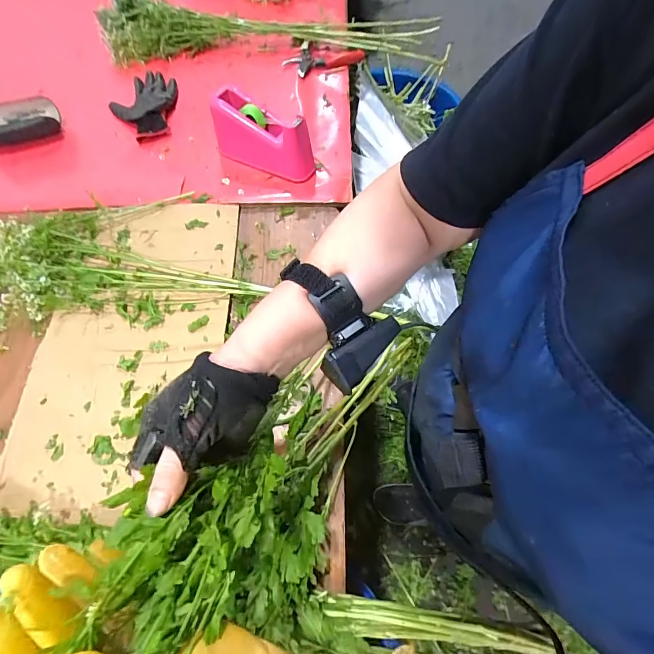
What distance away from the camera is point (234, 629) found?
24.2 centimetres

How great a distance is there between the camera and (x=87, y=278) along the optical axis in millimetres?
614

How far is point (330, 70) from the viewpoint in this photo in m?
0.902

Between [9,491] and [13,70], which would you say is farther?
[13,70]

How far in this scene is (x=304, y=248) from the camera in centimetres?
68.0

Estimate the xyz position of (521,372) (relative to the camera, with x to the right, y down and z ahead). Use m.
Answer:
(0.097, 0.023, 0.188)

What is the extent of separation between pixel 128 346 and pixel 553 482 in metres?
0.595

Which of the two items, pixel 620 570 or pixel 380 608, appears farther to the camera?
pixel 380 608

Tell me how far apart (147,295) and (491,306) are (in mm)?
564

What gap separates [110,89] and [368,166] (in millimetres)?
643

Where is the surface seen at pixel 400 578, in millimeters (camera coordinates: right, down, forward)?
(216, 738, 1109)

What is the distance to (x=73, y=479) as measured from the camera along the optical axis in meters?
0.521

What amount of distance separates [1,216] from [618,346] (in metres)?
0.949

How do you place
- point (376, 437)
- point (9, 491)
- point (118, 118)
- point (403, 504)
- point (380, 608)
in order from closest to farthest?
1. point (380, 608)
2. point (9, 491)
3. point (118, 118)
4. point (403, 504)
5. point (376, 437)

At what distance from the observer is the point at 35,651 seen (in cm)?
19.1

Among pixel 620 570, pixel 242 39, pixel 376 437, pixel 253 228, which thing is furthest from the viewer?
pixel 376 437

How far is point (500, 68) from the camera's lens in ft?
0.810

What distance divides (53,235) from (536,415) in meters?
0.755

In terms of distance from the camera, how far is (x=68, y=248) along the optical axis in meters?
0.658

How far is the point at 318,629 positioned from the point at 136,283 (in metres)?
0.551

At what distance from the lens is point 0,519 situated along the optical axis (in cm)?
48.0

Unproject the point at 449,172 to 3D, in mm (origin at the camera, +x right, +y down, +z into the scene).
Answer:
(91, -115, 281)

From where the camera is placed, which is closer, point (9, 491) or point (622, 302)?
point (622, 302)
